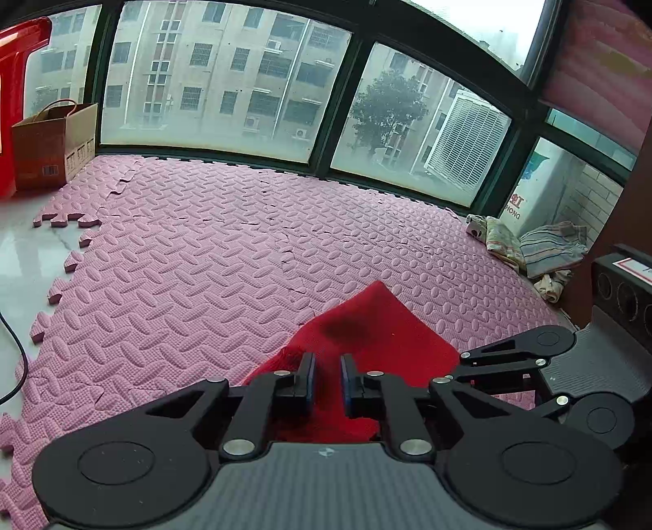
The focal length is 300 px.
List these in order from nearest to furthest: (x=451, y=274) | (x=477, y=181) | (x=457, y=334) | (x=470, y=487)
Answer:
(x=470, y=487) < (x=457, y=334) < (x=451, y=274) < (x=477, y=181)

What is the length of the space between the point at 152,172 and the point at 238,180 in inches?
7.27

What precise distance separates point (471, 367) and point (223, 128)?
72.1cm

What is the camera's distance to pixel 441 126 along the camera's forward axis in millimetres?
762

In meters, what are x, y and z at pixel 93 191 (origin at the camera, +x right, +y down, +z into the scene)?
(-0.410, -0.169, 0.394)

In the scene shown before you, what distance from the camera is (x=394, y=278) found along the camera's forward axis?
45.6 cm

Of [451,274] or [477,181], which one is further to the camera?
[477,181]

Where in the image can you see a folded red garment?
[379, 326]

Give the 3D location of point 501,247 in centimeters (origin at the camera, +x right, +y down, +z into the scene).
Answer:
(45.5, -10.6, 70.1)

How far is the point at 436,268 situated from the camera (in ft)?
1.741

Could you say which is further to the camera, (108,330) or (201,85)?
(201,85)

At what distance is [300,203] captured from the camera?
0.567m

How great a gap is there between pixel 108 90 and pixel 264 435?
0.810 metres

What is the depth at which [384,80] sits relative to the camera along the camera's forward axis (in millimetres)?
637

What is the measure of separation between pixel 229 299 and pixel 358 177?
615mm

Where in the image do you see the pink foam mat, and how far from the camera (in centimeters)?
[203, 265], 34.5 centimeters

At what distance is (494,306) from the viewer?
49.0 centimetres

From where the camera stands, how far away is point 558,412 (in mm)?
113

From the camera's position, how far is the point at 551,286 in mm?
599
